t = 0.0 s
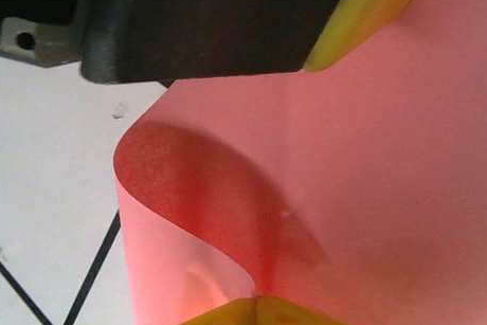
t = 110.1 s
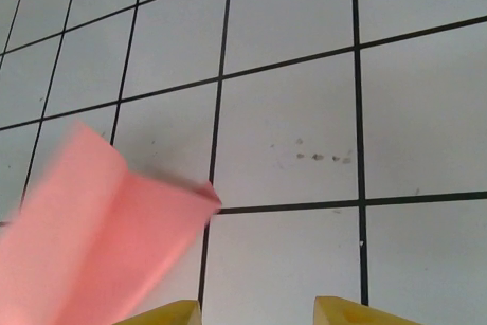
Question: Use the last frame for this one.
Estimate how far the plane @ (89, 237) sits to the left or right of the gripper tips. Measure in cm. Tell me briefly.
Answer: Should be 10 cm to the left.

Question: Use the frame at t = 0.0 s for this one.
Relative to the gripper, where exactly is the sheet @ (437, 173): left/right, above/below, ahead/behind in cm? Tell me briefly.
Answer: Looks like 4 cm to the right, 3 cm up and 1 cm forward.

